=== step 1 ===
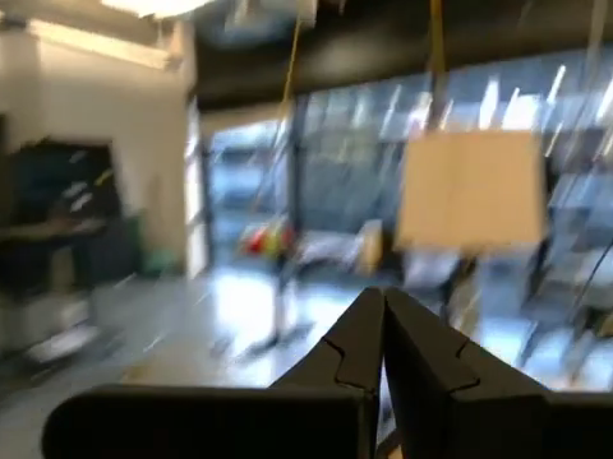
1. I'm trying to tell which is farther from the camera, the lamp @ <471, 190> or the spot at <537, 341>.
the spot at <537, 341>
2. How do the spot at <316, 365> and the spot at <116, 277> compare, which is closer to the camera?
the spot at <316, 365>
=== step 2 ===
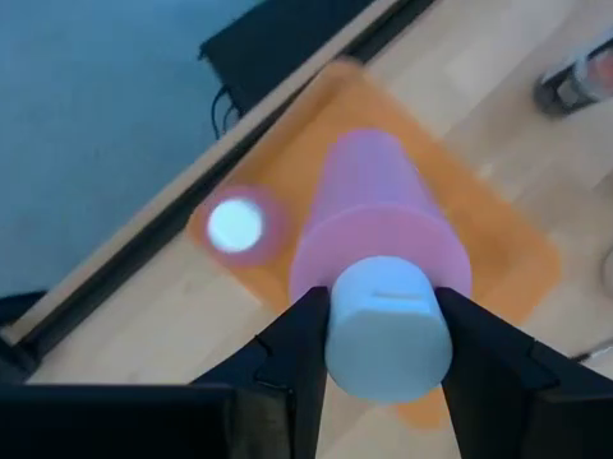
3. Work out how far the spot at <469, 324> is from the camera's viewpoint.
0.08 meters
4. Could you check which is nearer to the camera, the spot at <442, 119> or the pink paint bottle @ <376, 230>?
the pink paint bottle @ <376, 230>
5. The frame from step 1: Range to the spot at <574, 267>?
2.58 meters
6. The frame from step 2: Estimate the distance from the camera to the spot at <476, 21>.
0.39 meters
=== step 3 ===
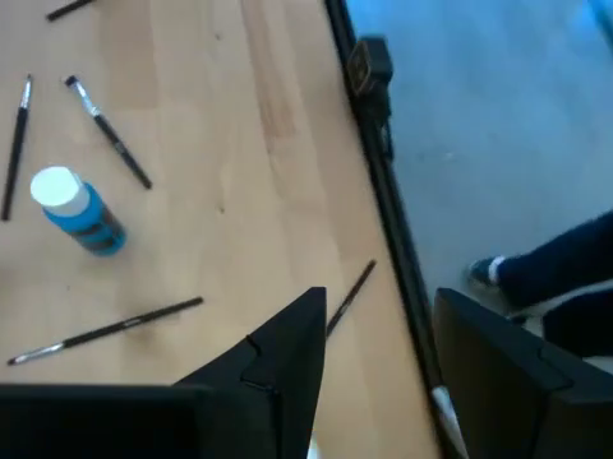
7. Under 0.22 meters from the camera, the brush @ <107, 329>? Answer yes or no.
no
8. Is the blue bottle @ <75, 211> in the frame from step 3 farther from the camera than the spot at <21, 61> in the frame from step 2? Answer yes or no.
no
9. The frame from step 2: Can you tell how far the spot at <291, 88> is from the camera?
0.38 meters
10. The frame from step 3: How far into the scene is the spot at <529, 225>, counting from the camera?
1.38 meters
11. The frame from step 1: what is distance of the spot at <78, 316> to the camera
3.31 meters
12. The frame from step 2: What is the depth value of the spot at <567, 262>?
0.38 meters
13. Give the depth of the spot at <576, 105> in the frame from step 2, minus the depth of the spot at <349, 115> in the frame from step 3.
-0.09 meters
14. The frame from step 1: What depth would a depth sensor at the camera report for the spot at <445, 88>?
3.00 meters
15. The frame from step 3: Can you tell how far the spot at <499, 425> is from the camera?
0.07 meters
